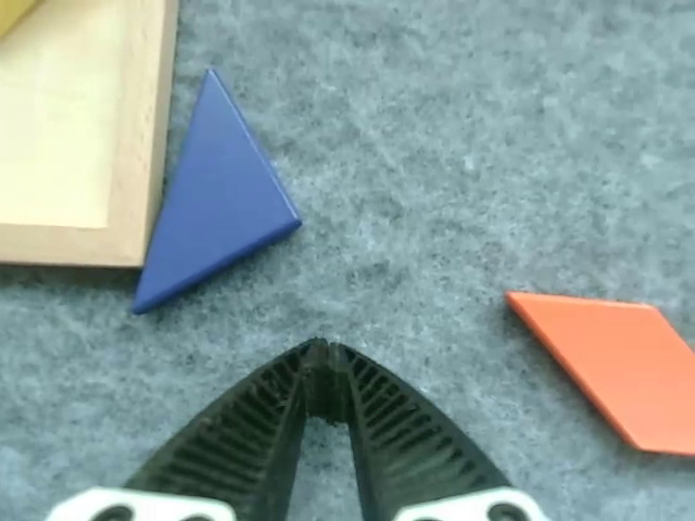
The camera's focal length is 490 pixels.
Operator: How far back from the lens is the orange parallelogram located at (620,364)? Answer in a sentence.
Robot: I'd say 12.1 centimeters.
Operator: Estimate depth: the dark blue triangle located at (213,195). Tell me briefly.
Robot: Roughly 12.3 centimeters from the viewpoint.
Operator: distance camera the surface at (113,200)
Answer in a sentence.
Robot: I'd say 12.3 centimeters.
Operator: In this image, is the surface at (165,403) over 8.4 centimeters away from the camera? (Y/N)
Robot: Y.
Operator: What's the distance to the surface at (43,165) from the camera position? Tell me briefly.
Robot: Estimated at 13.0 centimeters.
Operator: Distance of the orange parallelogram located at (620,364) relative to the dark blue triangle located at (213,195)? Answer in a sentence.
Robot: The distance is about 10.9 centimeters.
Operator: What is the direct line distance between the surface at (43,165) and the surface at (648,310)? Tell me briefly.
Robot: Looks like 16.0 centimeters.
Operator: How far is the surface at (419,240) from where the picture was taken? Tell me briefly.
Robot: Somewhere near 13.2 centimeters.
